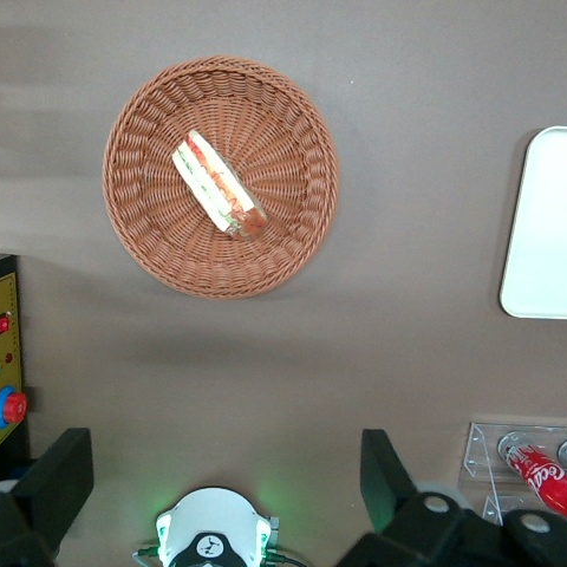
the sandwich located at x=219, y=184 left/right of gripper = left
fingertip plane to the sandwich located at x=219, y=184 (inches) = 15.1
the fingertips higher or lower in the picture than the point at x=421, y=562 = higher
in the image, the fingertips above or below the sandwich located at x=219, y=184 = below
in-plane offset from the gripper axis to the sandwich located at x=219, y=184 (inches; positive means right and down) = -1.5, -4.3
